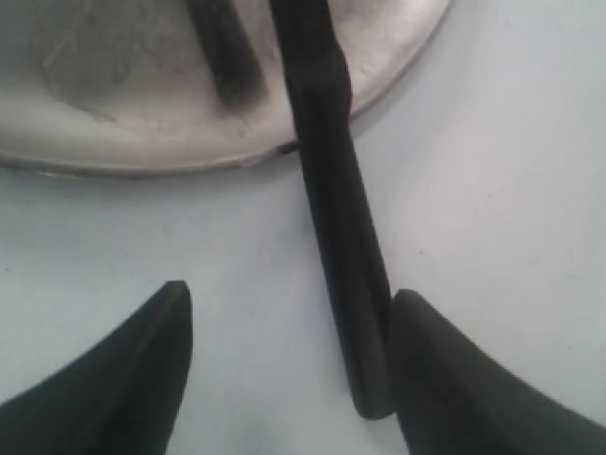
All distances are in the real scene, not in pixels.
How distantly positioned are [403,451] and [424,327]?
10.2 cm

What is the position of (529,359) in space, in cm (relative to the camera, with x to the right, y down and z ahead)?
(9.1, 5.3, 20.0)

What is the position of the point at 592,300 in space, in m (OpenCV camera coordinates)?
(0.128, 0.032, 0.219)

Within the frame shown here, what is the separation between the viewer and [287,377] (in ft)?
0.525

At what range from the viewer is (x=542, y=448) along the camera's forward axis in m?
0.055

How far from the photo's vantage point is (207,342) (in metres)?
0.097

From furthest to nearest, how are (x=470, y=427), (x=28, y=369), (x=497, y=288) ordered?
(x=497, y=288) → (x=28, y=369) → (x=470, y=427)

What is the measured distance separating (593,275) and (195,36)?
19.5cm

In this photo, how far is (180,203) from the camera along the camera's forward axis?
147mm

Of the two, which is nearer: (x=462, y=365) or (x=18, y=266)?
(x=462, y=365)

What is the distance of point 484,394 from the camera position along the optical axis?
70 mm

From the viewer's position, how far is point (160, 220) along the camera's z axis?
14.4 centimetres

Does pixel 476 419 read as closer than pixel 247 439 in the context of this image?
Yes

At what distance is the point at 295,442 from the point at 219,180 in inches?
3.41

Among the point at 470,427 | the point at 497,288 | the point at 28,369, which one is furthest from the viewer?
the point at 497,288

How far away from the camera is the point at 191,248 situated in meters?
0.148

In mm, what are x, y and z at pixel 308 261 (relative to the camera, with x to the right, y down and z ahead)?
(2, 12, 166)

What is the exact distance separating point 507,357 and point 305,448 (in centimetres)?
9.0

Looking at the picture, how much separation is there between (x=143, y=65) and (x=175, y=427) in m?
0.106

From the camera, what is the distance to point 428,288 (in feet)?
0.608

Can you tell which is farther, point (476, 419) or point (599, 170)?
point (599, 170)

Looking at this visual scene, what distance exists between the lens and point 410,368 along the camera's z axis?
0.094 meters

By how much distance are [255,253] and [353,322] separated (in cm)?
4.1
